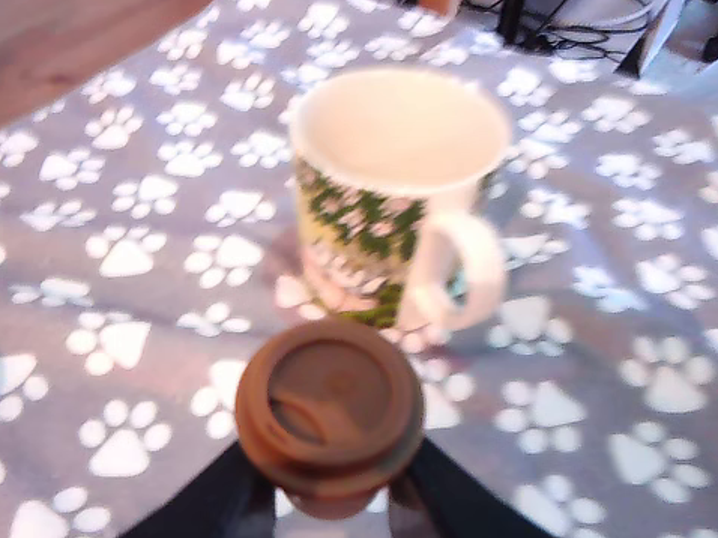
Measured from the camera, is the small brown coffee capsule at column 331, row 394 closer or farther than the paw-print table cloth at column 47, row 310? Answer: closer
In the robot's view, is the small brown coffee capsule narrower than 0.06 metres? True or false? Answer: true
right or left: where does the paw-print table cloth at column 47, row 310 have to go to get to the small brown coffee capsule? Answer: right
